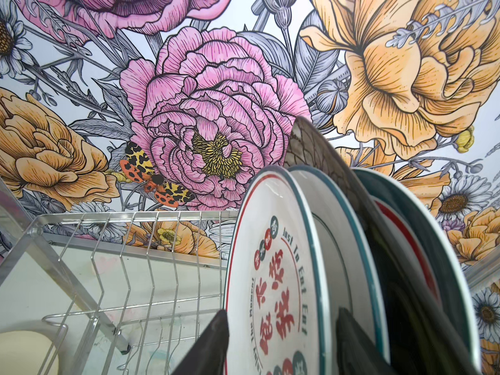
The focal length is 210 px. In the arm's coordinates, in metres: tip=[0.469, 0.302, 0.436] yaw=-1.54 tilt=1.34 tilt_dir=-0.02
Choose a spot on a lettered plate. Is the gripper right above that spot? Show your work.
Lettered plate: pixel (273, 277)
Where the gripper would land: (258, 368)
Error right in the picture ≈ 0.001 m
Error up in the picture ≈ 0.040 m
Picture right, in the arm's axes = (cos(yaw), sin(yaw)) = (cos(-1.54), sin(-1.54)) = (0.031, -1.000)
Picture up, in the arm's axes = (-sin(yaw), cos(yaw)) = (1.000, 0.031)
Move = error right × picture right + error up × picture up = 0.001 × (0.031, -1.000) + 0.040 × (1.000, 0.031) = (0.040, 0.000) m
Goal = tip + move = (0.469, 0.302) + (0.040, 0.000) = (0.509, 0.302) m
Length of the move = √(0.040² + 0.000²) = 0.040 m
Lined up (within 0.02 m)? 0.040 ≥ 0.02, so no
